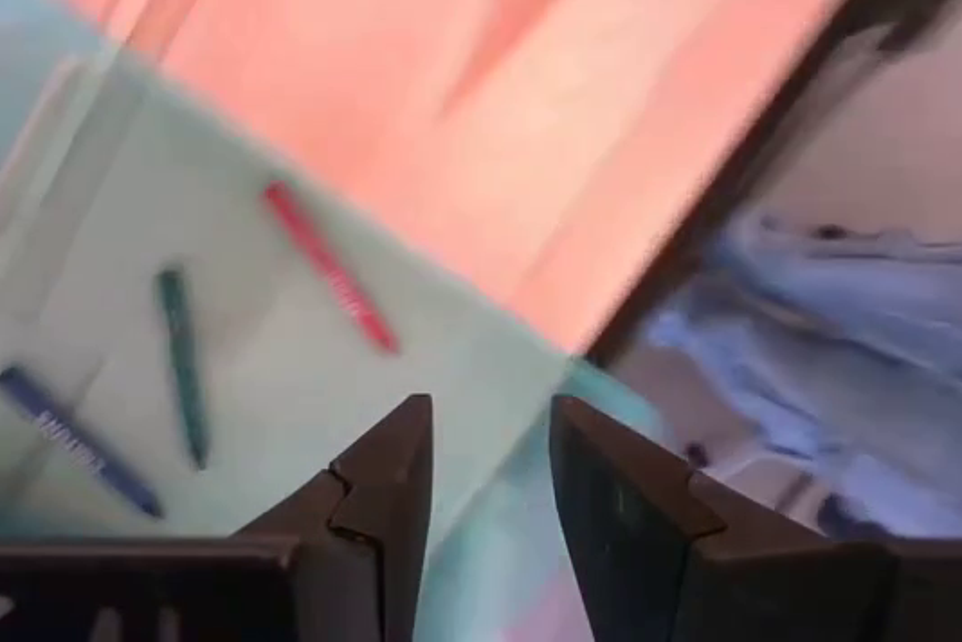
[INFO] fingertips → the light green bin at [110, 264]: 0.181 m
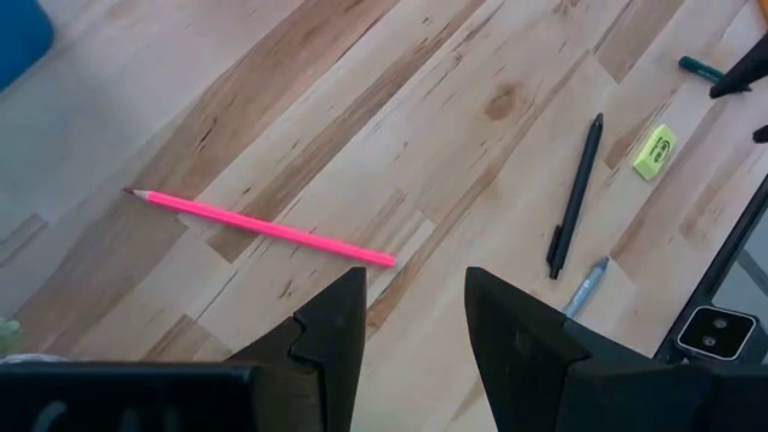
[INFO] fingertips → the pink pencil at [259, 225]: 0.170 m
